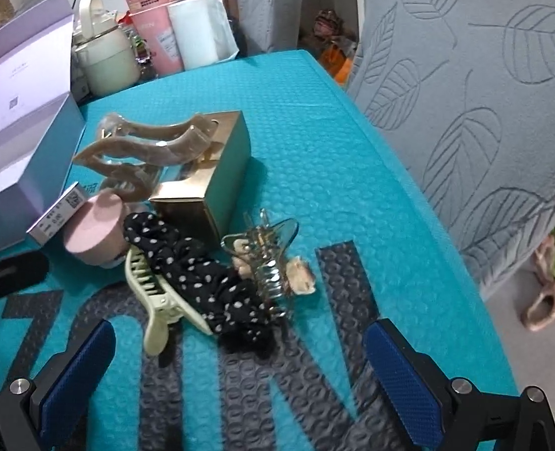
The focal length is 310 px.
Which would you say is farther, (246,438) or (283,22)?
(283,22)

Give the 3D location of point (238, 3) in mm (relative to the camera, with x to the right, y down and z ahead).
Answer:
(-95, -674, 743)

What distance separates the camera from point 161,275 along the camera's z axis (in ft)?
0.509

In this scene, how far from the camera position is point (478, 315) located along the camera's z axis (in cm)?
13.3

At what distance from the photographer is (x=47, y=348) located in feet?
0.472

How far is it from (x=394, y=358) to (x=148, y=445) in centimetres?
11.9

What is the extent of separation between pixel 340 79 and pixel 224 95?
1624 mm

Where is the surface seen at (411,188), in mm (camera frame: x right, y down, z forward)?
(94, -25, 198)

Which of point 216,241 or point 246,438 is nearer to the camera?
point 246,438

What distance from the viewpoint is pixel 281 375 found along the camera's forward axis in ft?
0.434

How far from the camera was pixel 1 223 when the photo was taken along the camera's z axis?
193mm

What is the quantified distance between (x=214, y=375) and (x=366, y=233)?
0.388ft

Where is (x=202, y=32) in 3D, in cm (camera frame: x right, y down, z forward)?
(-10.6, -29.6, 38.8)

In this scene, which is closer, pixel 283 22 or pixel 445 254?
pixel 445 254

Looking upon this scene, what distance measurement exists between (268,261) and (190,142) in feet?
0.271

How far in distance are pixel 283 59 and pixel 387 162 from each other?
0.861 feet

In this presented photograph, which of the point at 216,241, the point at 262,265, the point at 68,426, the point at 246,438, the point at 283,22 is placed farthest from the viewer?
the point at 283,22

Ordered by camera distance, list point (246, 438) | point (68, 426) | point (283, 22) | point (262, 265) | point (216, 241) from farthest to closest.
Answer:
point (283, 22), point (216, 241), point (262, 265), point (246, 438), point (68, 426)

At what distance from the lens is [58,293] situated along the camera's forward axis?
0.567ft

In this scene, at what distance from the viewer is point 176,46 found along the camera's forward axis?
0.415m

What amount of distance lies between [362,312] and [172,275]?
99mm

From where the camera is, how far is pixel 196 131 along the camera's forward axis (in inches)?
6.50

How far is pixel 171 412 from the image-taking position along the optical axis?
0.122m
